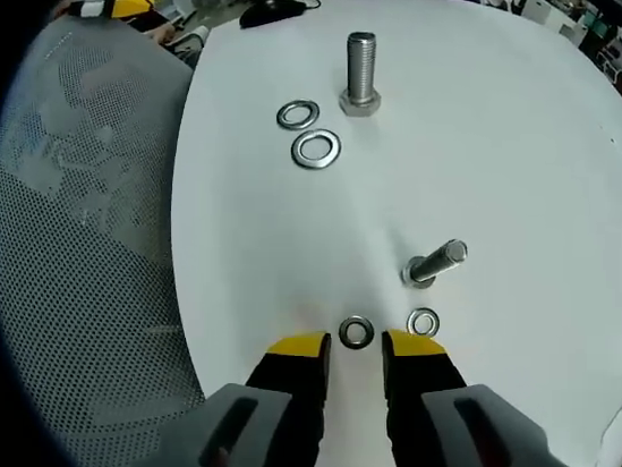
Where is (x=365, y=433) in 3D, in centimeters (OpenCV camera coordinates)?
(2.7, 12.3, 10.5)

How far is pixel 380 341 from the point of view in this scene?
0.123 metres

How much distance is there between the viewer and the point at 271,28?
10.48 inches

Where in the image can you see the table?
(557, 161)

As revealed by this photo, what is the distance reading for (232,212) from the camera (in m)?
0.164

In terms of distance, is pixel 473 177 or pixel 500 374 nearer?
pixel 500 374

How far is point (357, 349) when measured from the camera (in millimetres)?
124

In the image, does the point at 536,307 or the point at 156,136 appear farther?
the point at 156,136

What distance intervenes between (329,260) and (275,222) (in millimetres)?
43

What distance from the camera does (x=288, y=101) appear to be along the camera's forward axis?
0.633ft

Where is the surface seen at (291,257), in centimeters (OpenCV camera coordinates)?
(-1.2, 1.5, 14.7)

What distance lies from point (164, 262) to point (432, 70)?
324mm

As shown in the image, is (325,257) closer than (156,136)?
Yes

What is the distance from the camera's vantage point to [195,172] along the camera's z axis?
0.602 feet

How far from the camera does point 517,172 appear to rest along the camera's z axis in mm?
138

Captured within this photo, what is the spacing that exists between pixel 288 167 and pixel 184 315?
13.1 cm

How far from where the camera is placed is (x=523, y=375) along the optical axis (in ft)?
0.303

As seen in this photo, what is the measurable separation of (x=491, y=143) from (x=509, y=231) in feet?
0.266
